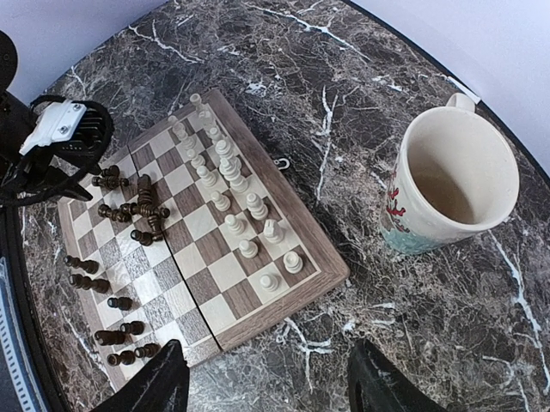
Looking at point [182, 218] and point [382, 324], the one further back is point [182, 218].
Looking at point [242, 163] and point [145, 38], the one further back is point [145, 38].
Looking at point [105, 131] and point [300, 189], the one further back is point [300, 189].
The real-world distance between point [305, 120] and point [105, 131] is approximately 9.3 in.
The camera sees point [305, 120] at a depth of 14.0 in.
